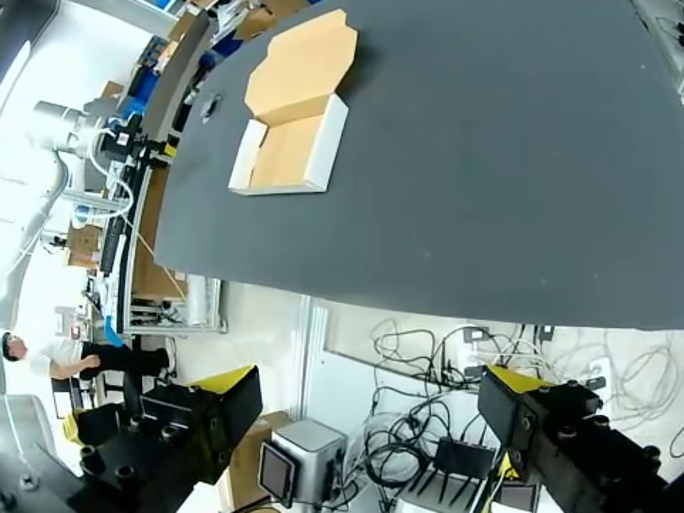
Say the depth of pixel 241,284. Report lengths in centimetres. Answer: 169.9
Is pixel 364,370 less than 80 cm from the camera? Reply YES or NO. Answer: NO
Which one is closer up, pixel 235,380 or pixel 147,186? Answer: pixel 235,380
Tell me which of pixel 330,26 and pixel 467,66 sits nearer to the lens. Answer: pixel 467,66
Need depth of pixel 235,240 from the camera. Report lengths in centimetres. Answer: 52.2
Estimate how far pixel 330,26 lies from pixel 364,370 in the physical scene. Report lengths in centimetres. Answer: 105.8
